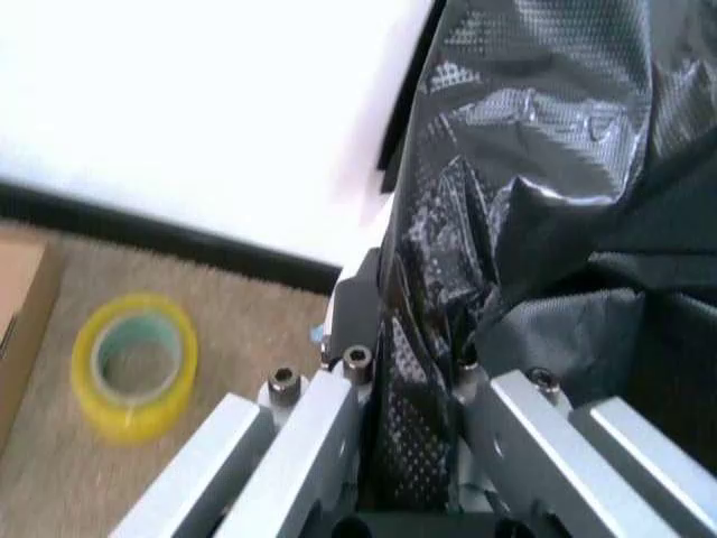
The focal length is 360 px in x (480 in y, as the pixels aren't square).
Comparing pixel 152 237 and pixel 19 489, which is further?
pixel 152 237

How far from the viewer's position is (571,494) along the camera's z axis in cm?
6.1

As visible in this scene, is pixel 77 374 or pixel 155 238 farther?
pixel 155 238

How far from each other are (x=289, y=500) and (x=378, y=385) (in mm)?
37

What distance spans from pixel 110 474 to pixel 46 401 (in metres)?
0.091

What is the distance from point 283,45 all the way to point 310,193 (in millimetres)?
149

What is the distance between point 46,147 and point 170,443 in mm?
284

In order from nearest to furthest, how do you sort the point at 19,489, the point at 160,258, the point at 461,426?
the point at 461,426 → the point at 19,489 → the point at 160,258

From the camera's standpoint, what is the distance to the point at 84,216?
0.457 metres

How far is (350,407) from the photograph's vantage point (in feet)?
0.276

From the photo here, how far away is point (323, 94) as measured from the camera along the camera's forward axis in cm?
39.3

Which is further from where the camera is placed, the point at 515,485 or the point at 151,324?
the point at 151,324

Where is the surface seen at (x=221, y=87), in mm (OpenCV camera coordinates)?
(-142, -144, 378)

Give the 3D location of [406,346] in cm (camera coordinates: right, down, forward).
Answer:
(1.2, 1.4, 8.8)

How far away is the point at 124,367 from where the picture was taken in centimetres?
42.2

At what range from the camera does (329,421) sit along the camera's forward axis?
0.075m

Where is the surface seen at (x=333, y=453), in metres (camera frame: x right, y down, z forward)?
(-0.005, 0.029, 0.076)

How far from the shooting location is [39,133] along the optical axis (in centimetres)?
39.0

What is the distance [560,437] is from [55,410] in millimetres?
481

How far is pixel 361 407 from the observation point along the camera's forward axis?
0.092m

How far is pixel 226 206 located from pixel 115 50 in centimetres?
17.2

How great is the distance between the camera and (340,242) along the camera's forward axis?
0.538 m

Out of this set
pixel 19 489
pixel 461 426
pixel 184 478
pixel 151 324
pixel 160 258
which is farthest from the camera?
pixel 160 258
